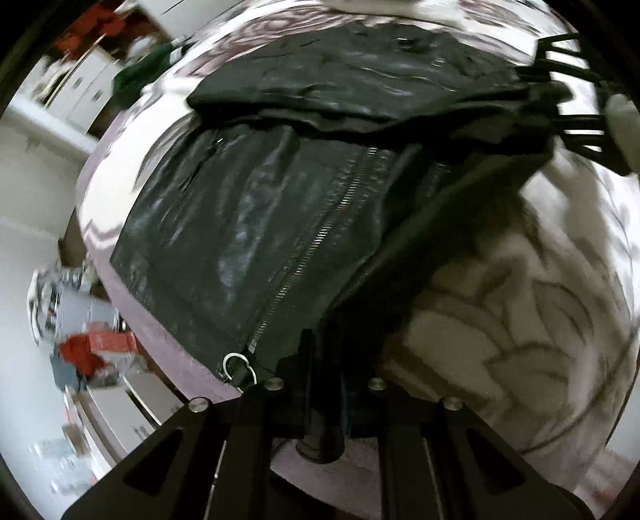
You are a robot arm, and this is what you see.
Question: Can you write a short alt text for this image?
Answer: Dark leather jacket on a floral blanket

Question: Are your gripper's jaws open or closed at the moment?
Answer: They look closed.

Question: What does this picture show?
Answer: Your black gripper is at a dark leather jacket with a metal zip, which lies on a pale floral blanket in a room with white drawers and assorted belongings in the background.

Question: what depth is the black leather jacket at column 256, row 223 at
Report lengths in centimeters. Leave out the unit.
Answer: 22.8

